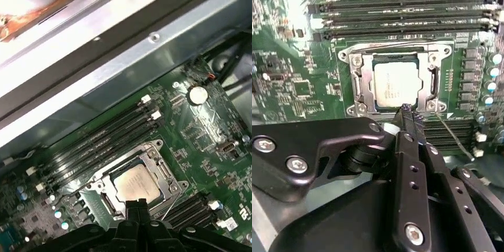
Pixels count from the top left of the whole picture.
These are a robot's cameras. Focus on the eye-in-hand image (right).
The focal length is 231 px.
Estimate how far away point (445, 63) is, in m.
0.213
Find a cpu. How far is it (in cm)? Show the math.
Pixel: (396, 84)
Endpoints: (371, 87), (420, 81)
Size in the image = √((420 − 371)² + (87 − 81)²) = 49 px
Actual size ≈ 4.6 cm
Distance = focal length × actual size / size in the image = 231 × 4.6 / 49 = 21.7 cm
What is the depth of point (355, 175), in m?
0.109
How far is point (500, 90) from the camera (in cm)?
22.8
